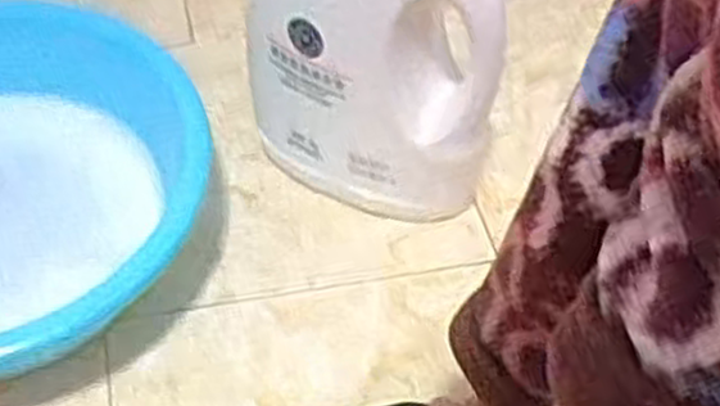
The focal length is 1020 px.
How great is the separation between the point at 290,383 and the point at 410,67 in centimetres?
24.6

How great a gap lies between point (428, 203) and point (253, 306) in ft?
0.552

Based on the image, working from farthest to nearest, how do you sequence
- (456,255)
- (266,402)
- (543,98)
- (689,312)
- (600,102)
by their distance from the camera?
(543,98), (456,255), (266,402), (600,102), (689,312)

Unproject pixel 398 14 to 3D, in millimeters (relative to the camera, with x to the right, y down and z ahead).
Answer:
(26, -128, 698)

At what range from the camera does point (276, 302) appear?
0.783 m

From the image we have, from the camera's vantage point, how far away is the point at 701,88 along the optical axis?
30.7 cm

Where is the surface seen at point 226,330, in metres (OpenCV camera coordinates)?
(-0.101, 0.097, 0.762)

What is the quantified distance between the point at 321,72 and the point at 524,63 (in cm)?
28.5

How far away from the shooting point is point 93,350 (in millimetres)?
730

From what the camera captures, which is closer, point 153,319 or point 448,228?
point 153,319

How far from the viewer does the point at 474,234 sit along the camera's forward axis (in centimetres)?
83.2

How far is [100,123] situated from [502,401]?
1.519 feet

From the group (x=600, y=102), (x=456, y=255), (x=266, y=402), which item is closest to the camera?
(x=600, y=102)

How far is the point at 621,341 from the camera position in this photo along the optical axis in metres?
0.318

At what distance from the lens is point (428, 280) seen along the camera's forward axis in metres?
0.804

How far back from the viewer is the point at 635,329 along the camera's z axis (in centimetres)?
30.9

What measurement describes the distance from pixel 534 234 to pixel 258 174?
1.453ft

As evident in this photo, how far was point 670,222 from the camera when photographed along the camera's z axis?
1.000 ft

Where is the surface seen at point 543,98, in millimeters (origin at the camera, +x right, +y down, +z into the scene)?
(167, -96, 954)

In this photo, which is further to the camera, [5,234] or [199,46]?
[199,46]

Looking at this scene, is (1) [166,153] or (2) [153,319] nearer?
(2) [153,319]

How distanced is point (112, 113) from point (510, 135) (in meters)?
0.355

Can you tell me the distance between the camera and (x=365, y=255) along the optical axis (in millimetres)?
829
